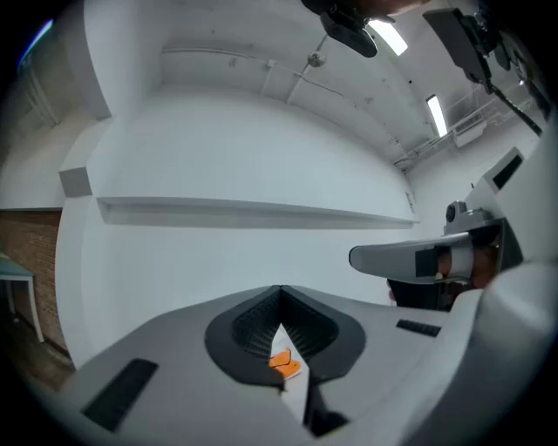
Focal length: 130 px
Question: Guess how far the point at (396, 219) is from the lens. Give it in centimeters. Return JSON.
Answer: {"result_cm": 199}

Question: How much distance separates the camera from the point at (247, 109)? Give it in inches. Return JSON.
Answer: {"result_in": 46}

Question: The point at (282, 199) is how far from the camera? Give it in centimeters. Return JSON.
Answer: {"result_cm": 100}

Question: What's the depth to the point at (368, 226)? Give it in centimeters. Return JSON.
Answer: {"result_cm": 167}

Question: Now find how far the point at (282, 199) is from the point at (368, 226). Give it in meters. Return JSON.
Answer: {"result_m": 1.43}

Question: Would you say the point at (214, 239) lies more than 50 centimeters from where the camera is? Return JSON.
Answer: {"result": true}

